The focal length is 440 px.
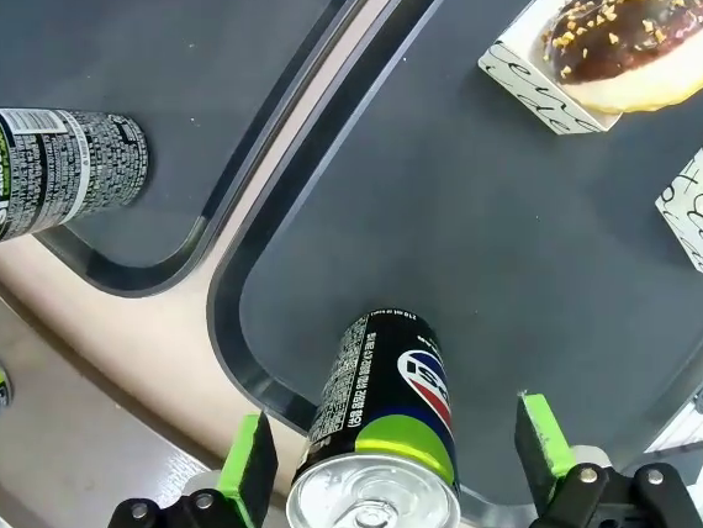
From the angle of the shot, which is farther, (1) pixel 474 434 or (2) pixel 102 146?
(1) pixel 474 434

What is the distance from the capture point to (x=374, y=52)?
193 mm

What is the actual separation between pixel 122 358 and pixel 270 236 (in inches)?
5.09

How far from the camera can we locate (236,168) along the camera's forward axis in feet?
0.70

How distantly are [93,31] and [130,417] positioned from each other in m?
0.24

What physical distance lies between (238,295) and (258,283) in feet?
0.04

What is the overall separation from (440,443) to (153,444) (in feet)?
0.72

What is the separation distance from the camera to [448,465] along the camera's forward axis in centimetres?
12.3

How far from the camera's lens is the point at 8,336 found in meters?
0.26

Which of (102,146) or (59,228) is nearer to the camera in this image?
(102,146)

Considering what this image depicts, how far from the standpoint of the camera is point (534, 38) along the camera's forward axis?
0.14 meters

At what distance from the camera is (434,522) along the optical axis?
0.12 meters

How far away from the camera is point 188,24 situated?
0.20 meters

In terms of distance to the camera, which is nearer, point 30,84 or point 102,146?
point 102,146

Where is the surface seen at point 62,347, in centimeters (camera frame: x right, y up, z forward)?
(-19.2, -5.1, 24.9)

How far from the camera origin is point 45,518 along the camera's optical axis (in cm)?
31.4

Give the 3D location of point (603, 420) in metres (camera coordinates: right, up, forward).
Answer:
(0.153, -0.093, 0.228)

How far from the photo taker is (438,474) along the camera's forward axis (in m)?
0.12

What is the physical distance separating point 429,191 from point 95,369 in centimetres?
23.3

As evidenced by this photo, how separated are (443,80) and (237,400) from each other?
206 mm

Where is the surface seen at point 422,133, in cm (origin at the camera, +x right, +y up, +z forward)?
(3.3, 6.1, 20.0)
